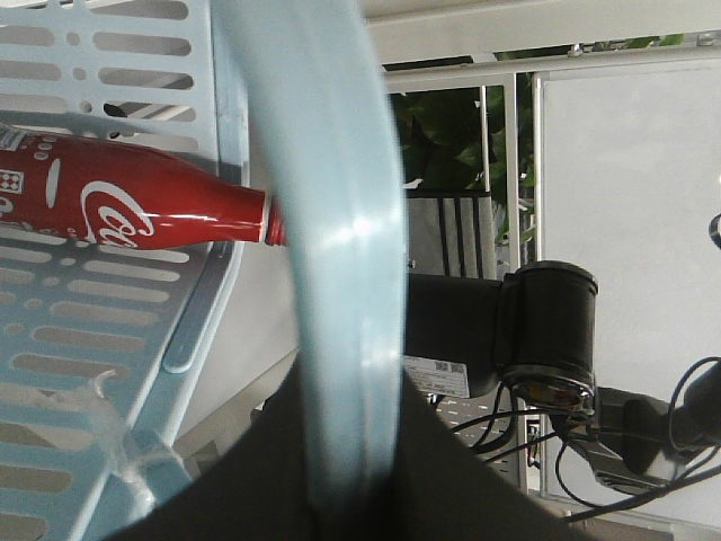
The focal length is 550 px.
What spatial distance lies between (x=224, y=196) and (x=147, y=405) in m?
0.11

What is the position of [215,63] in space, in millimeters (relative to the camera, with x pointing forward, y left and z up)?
(281, 65, 92)

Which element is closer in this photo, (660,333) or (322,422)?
(322,422)

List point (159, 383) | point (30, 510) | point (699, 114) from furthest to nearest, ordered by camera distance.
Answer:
point (699, 114) → point (159, 383) → point (30, 510)

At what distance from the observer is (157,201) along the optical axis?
0.27m

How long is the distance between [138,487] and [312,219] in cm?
17.3

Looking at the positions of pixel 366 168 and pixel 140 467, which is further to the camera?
pixel 140 467

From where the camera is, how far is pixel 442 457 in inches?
3.01

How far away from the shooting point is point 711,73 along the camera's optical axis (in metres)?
0.94

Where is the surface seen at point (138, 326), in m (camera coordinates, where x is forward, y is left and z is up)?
(0.273, 0.101, -0.038)

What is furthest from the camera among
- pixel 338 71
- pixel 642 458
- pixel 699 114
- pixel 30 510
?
pixel 699 114

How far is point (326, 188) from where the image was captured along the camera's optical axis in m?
0.07

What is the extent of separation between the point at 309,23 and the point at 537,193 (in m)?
1.16

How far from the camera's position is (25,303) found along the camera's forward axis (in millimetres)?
278

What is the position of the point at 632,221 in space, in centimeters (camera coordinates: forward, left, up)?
(110.0, -56.1, 5.1)

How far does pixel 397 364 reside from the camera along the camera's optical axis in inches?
3.06

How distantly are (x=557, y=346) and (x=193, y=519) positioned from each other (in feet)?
1.15

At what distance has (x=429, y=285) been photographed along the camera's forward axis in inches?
16.47

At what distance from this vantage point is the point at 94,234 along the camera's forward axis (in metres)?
0.28

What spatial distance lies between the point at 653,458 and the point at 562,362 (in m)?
0.21

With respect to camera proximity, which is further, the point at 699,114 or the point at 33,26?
the point at 699,114

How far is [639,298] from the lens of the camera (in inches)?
45.98

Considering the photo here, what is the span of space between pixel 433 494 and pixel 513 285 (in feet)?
1.17
